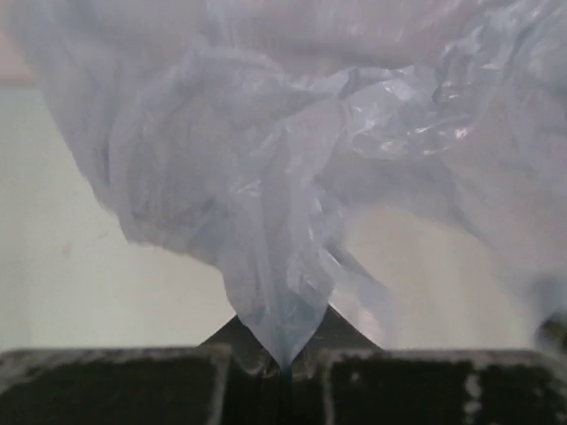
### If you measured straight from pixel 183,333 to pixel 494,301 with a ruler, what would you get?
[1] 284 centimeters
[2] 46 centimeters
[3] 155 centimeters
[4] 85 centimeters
2

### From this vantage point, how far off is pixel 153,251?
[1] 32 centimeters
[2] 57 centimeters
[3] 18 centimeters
2

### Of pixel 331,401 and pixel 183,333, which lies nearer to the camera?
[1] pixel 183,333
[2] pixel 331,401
2

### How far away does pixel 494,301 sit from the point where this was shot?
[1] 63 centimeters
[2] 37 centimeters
1

